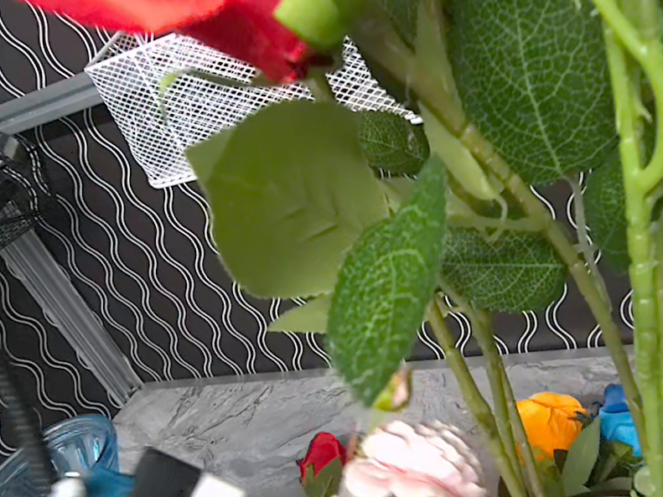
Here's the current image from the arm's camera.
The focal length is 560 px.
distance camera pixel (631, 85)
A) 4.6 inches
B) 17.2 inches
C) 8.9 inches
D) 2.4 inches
A
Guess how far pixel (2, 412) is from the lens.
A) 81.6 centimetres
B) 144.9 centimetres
A
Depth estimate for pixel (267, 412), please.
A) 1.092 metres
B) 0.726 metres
B
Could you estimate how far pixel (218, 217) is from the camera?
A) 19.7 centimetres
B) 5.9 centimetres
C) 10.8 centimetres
C
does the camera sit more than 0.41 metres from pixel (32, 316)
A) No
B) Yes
B
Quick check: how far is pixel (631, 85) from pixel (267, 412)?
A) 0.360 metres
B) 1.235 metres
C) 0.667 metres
C
